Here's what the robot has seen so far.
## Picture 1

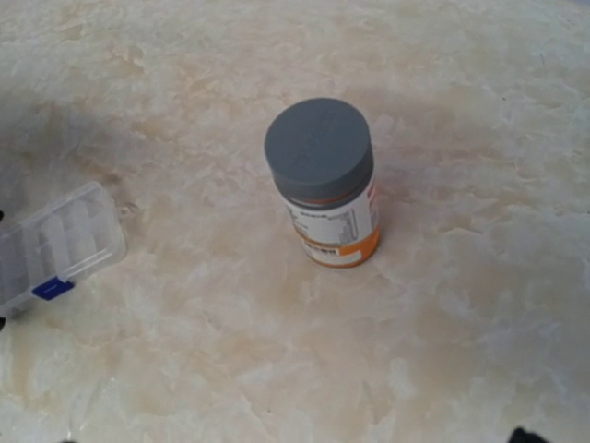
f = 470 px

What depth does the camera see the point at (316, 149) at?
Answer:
Approximately 21.8 centimetres.
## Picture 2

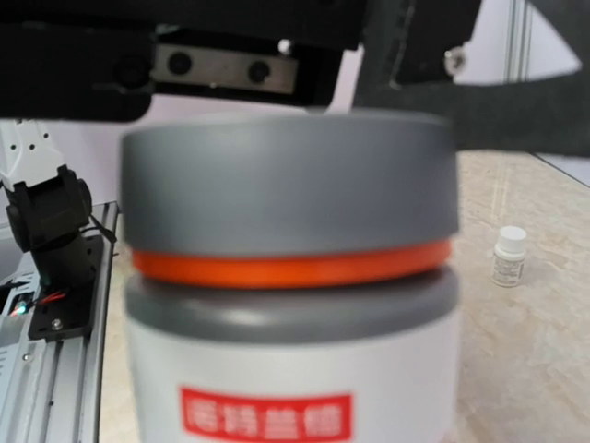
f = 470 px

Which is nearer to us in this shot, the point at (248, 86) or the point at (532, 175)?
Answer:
The point at (248, 86) is the nearer one.
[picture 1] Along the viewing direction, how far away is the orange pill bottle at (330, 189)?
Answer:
Somewhere near 21.5 centimetres.
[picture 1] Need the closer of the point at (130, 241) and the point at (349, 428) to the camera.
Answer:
the point at (349, 428)
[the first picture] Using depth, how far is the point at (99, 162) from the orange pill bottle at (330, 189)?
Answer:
Estimated: 25.3 centimetres.
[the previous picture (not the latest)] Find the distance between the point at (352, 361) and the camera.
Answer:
The depth is 27.7 centimetres.
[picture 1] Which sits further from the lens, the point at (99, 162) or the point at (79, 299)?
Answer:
I think the point at (99, 162).
